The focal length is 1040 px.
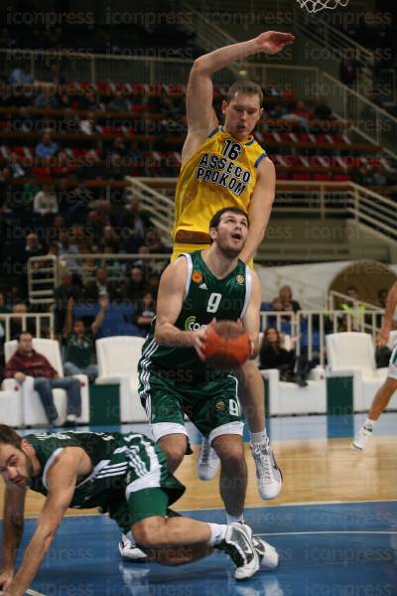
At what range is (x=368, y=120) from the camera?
1040 inches

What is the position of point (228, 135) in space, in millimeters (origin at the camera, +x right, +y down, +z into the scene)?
(192, -1031, 6621)

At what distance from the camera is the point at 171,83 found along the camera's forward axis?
25.6 m

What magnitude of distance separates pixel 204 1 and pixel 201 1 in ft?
0.28

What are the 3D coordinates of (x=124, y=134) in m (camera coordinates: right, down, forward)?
(-1.61, -3.55, 22.67)

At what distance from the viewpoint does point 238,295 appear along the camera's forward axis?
605cm

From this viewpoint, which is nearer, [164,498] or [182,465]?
[164,498]

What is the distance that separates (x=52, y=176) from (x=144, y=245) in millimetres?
3417

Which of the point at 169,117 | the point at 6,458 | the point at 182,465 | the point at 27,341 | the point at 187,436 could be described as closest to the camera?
the point at 6,458

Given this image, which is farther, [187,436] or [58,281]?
[58,281]

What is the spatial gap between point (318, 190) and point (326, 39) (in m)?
5.61

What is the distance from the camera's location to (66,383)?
14047 mm

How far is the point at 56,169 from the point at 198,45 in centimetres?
733

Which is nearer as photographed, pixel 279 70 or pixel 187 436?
pixel 187 436

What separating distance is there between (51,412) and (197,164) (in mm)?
7776

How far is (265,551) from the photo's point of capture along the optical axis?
5734 mm

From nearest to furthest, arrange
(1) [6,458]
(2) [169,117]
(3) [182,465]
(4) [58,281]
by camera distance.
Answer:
(1) [6,458] → (3) [182,465] → (4) [58,281] → (2) [169,117]

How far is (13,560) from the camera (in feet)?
17.2

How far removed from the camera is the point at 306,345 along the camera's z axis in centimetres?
1725

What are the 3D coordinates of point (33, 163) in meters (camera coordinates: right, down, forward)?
(-3.37, -2.74, 21.27)

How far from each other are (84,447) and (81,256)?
40.1ft

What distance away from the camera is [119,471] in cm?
539

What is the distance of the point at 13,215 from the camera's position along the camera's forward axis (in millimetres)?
18641
